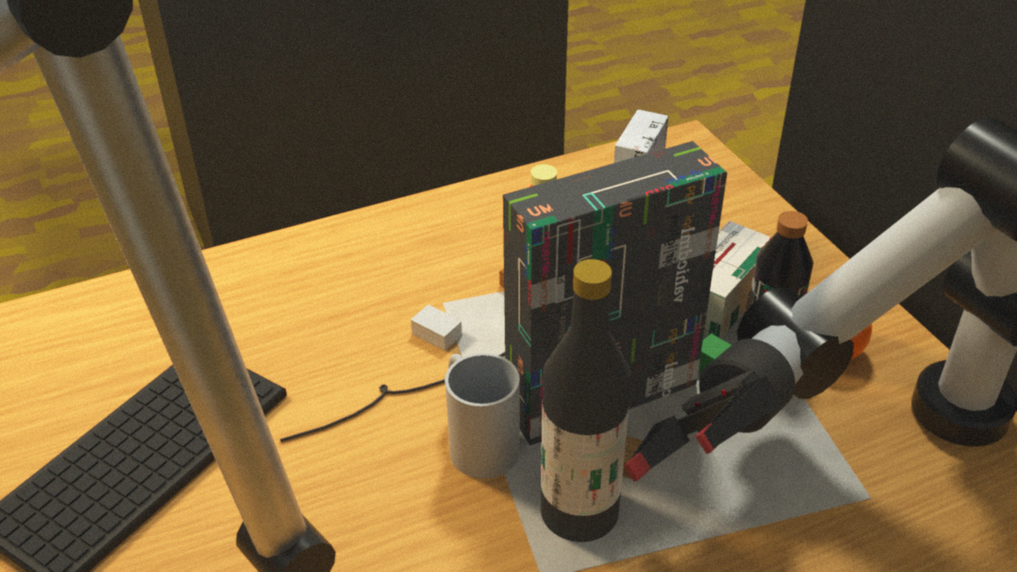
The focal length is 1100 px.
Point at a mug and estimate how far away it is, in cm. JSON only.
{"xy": [483, 426], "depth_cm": 105.1}
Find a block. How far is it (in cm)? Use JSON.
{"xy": [436, 327], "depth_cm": 123.7}
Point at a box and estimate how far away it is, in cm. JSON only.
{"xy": [644, 253], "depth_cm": 103.2}
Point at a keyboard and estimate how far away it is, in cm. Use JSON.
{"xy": [111, 479], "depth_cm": 108.3}
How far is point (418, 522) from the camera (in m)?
1.061
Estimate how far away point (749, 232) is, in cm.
129.1
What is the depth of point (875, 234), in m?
1.574
